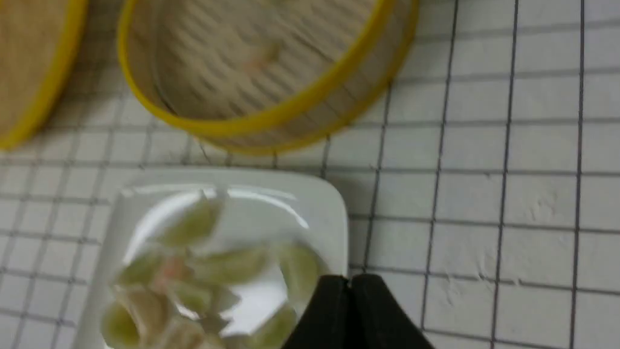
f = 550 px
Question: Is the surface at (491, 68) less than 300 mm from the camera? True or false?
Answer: False

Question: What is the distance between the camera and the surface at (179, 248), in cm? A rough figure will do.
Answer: 47 cm

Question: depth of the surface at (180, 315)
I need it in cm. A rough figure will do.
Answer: 44 cm

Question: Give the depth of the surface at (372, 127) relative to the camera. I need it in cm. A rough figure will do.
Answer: 44 cm

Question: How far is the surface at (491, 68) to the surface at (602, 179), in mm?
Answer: 116 mm

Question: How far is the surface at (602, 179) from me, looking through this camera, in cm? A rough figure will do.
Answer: 37 cm

